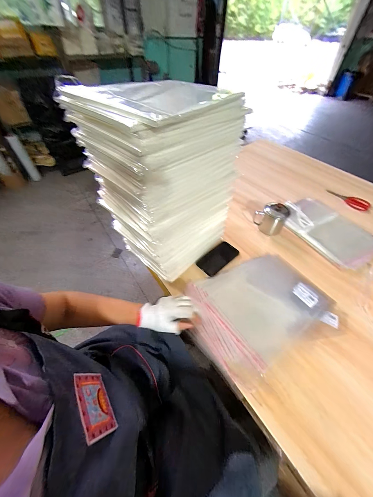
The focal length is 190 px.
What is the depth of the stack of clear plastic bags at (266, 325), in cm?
54.8
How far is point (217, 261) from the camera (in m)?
0.652
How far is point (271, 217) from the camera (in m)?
0.699
